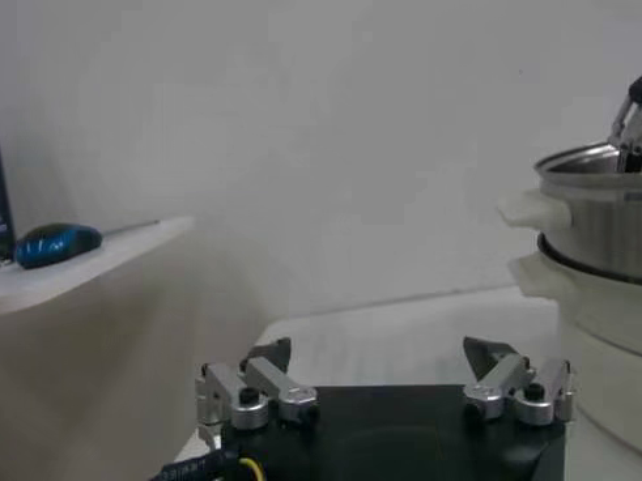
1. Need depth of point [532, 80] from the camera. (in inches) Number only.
23.6
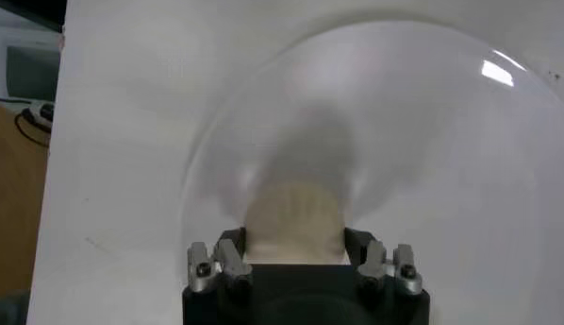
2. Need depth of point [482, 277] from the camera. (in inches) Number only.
9.7
